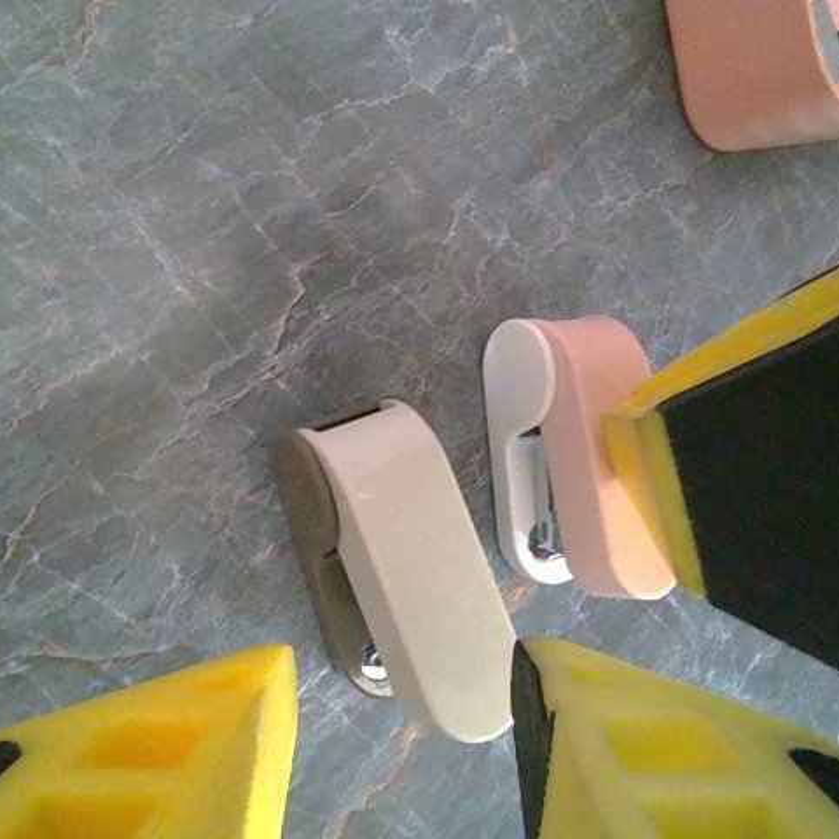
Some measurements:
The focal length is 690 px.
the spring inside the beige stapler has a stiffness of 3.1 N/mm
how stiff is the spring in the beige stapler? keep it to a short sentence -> its spring stiffness is 3.1 N/mm.
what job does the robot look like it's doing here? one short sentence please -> it looks like yellow grippers are reaching in to pick up or move staplers.
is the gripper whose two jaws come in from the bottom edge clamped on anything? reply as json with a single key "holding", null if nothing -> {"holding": null}
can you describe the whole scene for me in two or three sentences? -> a beige stapler and a pink and white stapler lie next to each other on a grey, marble-patterned surface. yellow gripper jaws come in from the bottom, and another yellow and black piece reaches in from the right over the pink stapler. part of a rounded salmon-pink object shows in the top right corner.
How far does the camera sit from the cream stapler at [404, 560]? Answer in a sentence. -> From the look of it, the cream stapler at [404, 560] is 12.3 centimeters from the camera.
